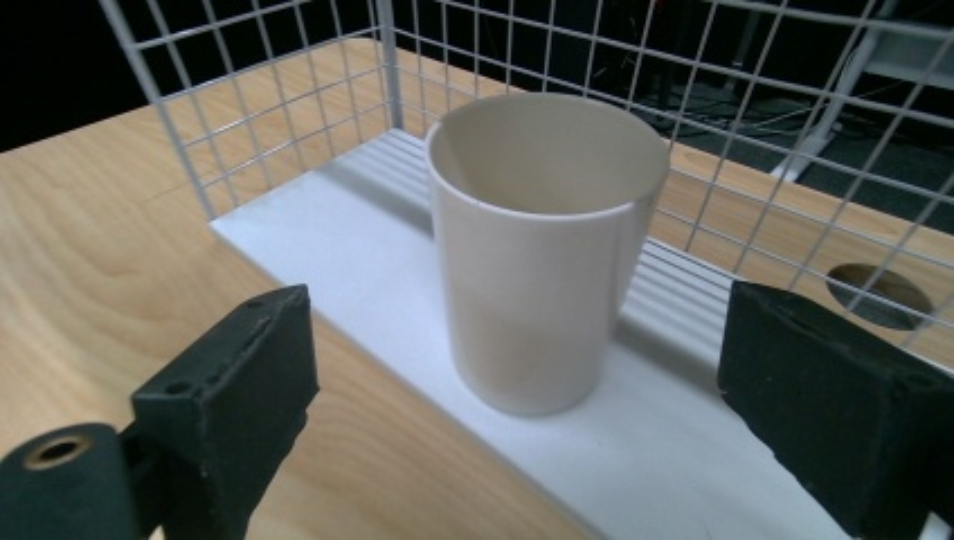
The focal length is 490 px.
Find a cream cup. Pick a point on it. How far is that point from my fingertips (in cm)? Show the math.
Where the fingertips would meet: pixel (514, 298), depth ~ 11.2 cm
Cream cup: pixel (545, 255), depth ~ 12.7 cm
Ahead = object depth - fingertip depth = 12.7 - 11.2 = 1.5 cm
Right of the fingertips ~ 0.9 cm
Down from the fingertips ~ -1.0 cm
Straight-line distance = sqrt(ahead**2 + right**2 + down**2) = sqrt(1.5**2 + 0.9**2 + (-1.0)**2) = 2.0 cm
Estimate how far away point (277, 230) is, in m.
0.281
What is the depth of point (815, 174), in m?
1.549
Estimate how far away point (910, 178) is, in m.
1.524
